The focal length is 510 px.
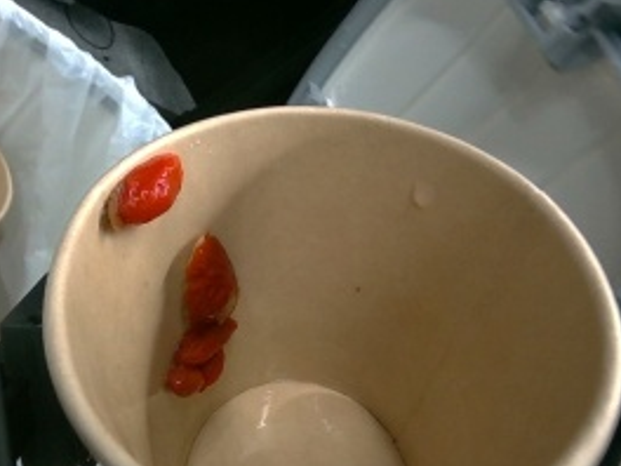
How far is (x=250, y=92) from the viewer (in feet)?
5.02

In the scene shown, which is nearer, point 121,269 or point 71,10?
point 121,269

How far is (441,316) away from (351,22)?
17.3 centimetres

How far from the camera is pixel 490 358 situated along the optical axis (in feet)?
0.32

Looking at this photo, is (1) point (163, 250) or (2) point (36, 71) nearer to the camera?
(1) point (163, 250)

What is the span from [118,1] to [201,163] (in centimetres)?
168.7

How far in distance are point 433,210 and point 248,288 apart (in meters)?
0.05

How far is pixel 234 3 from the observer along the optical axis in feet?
5.10

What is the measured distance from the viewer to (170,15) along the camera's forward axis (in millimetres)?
1577

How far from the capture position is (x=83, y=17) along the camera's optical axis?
1.46 m

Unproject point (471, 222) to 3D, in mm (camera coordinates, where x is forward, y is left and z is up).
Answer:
(98, -29, 2)

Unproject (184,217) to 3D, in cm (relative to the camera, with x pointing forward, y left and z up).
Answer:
(9.4, 2.4, 0.3)

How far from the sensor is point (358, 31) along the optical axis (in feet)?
0.78

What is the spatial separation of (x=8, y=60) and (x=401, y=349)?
220 millimetres

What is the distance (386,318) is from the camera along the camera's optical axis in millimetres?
129

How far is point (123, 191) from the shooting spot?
0.08 meters

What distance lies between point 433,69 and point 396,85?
0.77 inches

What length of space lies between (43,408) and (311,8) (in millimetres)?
1636

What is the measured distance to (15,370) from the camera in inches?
2.66

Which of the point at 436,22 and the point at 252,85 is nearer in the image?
the point at 436,22

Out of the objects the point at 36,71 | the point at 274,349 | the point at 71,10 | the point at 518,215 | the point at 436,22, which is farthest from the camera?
the point at 71,10

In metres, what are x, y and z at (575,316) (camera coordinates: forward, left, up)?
(0.078, -0.038, -0.012)

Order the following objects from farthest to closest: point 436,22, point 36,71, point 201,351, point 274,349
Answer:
point 36,71 > point 436,22 > point 274,349 > point 201,351
